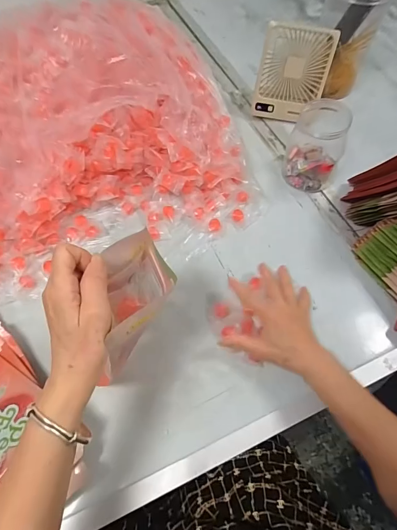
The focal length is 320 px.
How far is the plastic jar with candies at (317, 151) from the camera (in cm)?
57.9
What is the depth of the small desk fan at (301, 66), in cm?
66.0
